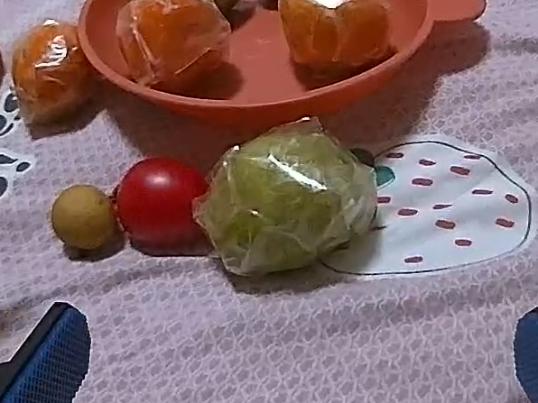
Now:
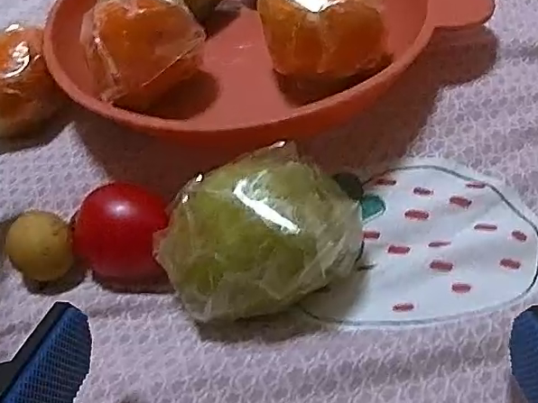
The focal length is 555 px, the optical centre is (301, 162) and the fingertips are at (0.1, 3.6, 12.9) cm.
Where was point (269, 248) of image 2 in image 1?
[301, 204]
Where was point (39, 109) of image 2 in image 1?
[74, 97]
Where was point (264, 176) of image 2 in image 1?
[293, 144]
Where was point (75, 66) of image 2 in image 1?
[110, 56]
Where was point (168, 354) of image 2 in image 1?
[207, 306]
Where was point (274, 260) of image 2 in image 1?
[305, 214]
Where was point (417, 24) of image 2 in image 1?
[418, 20]
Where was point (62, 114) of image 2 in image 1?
[95, 101]
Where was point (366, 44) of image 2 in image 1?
[374, 37]
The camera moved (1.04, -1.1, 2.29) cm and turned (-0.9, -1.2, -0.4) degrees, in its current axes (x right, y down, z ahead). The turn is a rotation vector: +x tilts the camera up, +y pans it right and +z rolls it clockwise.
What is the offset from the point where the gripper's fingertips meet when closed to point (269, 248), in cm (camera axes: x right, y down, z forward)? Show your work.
In image 1: (301, 204)
Lens distortion: small
Without the rotation = (301, 204) rotated by (0.9, 1.2, 0.4) degrees = (312, 195)
Shift in y = 195 − 248 = -53 px
Pixels from centre = 195 − 162 = 33 px
Depth = (focal length × move down − pixels from centre × move ahead) ÷ shift = (555 × (-1.1) − 33 × 2.29) ÷ (-53) = (-610.5 − 75.57) ÷ (-53) = -686.07 ÷ (-53) = 12.9 cm
Right of the camera = (x − centre x) × depth ÷ focal length = (269 − 301) × 12.9 ÷ 555 = -0.7 cm
Down from the camera = (y − centre y) × depth ÷ focal length = (248 − 162) × 12.9 ÷ 555 = 2.0 cm
From the fingertips = (right, down, depth) − fingertips = (-0.7, 2.0, 12.9) − (0.1, 3.6, 12.9) = (-0.8, -1.6, 0.0) cm
If I closed now, would that point be between the fingertips? maybe
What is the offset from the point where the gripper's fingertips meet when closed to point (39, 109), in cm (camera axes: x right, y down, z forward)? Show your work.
In image 1: (74, 97)
Lens distortion: too large to triangulate
Depth by eye ≈ 18.7 cm
Right of the camera ≈ -9.6 cm
Down from the camera ≈ -2.0 cm
From the fingertips = (right, down, depth) − fingertips = (-9.6, -2.0, 18.7) − (0.1, 3.6, 12.9) = (-9.7, -5.6, 5.8) cm
If I closed now, would that point be between the fingertips? no
